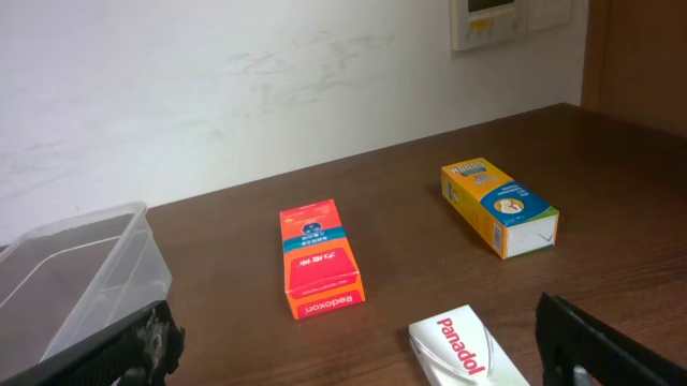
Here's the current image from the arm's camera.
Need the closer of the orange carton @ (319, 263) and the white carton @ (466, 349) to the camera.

the white carton

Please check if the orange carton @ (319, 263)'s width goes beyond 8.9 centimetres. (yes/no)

no

